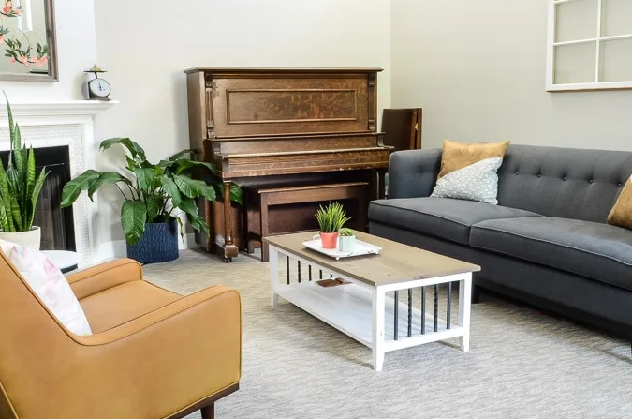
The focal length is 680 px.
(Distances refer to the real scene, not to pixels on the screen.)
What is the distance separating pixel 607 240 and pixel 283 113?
282cm

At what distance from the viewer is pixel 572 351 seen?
3.00m

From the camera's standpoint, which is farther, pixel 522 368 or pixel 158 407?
pixel 522 368

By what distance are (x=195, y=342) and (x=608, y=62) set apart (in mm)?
3345

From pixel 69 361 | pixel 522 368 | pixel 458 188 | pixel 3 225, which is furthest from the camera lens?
pixel 458 188

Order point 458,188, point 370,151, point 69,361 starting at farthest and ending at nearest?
point 370,151, point 458,188, point 69,361

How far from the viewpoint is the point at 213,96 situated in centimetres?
494

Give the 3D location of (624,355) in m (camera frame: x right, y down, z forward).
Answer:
(1.34, 0.63, 2.92)

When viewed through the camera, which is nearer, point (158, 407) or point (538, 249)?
point (158, 407)

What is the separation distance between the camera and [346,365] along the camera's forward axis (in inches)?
113

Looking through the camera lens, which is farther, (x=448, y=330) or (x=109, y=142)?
(x=109, y=142)

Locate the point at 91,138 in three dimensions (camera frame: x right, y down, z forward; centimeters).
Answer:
(-158, -50, 482)

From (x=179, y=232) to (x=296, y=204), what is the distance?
0.96m

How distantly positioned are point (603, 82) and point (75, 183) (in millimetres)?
3407

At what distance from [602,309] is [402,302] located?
3.59ft

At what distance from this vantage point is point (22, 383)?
5.29 ft

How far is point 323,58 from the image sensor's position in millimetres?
5922

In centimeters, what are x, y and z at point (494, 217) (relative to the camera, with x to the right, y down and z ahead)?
(99, 5, 377)

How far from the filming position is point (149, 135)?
5232 mm

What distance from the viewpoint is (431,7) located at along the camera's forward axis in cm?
569

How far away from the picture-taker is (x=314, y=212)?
540cm

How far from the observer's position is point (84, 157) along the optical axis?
188 inches

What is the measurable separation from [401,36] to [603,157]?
2.72 m
